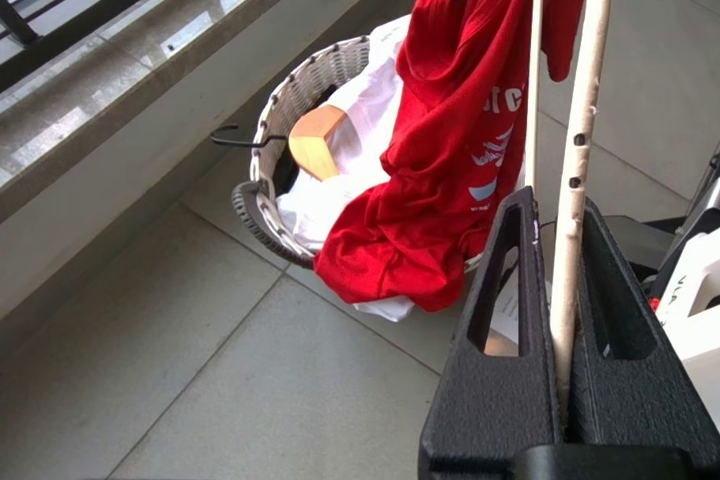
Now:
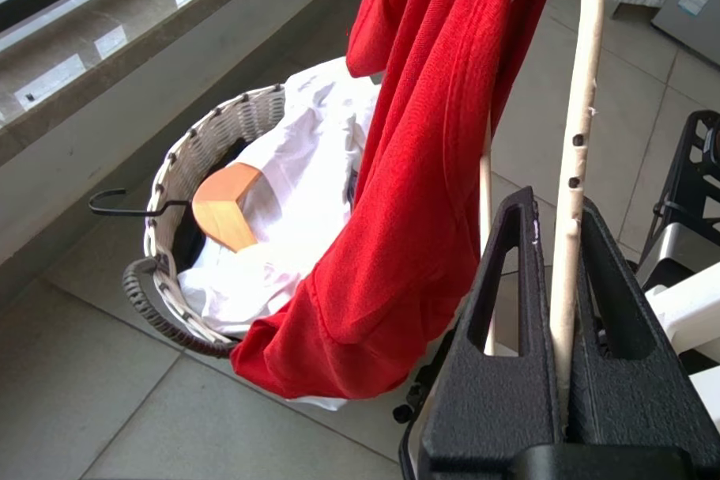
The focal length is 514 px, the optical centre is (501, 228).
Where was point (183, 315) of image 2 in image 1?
[278, 231]
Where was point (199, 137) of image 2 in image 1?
[297, 82]
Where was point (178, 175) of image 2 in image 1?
[279, 114]
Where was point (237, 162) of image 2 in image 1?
[326, 104]
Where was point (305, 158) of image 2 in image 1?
[384, 103]
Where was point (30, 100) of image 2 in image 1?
[171, 50]
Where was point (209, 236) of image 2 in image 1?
[301, 167]
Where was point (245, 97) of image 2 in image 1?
[335, 47]
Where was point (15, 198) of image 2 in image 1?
[160, 133]
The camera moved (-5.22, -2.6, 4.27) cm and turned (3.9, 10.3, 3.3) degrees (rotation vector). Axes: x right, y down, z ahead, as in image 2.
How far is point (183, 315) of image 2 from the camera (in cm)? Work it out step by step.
In image 1: (278, 231)
Lens distortion: small
With the camera's turn undone = (278, 231) rotated by (-3.9, -10.3, -3.3) degrees = (158, 285)
Disparity in y = 285 - 315 = -30 px
Pixels from centre = 285 - 228 = 57 px
Depth = (focal length · move down - pixels from centre · move ahead) / disparity = (514 · (-2.6) - 57 · 4.27) / (-30) = (-1336.4 - 243.39) / (-30) = -1579.79 / (-30) = 52.7 cm
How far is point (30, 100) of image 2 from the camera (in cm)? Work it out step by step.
In image 1: (171, 50)
Lens distortion: too large to triangulate
Depth by eye ≈ 66.6 cm
